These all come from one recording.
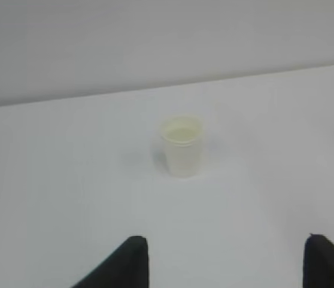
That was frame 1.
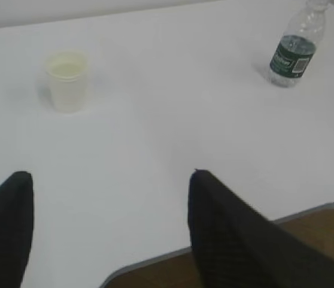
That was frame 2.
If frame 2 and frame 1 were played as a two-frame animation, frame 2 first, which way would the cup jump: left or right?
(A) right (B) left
A
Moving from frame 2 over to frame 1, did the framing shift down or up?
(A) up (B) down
A
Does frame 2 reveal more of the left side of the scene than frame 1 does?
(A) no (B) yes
A
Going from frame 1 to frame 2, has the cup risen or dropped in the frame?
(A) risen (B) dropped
A
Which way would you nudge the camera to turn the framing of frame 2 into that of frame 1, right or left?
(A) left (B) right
A
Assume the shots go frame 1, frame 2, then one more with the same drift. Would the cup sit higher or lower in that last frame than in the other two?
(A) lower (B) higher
B
